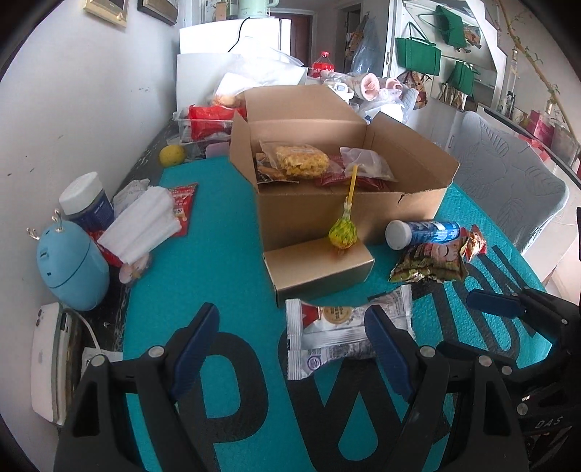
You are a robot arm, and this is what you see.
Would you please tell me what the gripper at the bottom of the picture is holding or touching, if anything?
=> A shiny silver and white packet, it appears
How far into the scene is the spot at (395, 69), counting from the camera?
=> The estimated depth of the spot at (395, 69) from the camera is 1331 mm.
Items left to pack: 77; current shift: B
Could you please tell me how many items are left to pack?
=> 77 items
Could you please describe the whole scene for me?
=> A cluttered table is covered with a teal cloth that has large dark markings, and an open cardboard box with packaged items inside stands on it. Several packets, a smaller brown box and a blue and white cylinder lie around it, with a light blue rounded container off to the left. Black robotic parts reach in from the bottom and right, and green bags hang in the background.
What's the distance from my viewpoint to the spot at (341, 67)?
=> Measured from the camera, the spot at (341, 67) is 2187 mm away.
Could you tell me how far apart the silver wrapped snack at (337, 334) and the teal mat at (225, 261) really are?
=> The distance of the silver wrapped snack at (337, 334) from the teal mat at (225, 261) is about 148 mm.
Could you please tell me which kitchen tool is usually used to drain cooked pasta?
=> A colander
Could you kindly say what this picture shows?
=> It shows black gripper fingers reaching over a teal-covered table with packaged items and an open cardboard box on it.
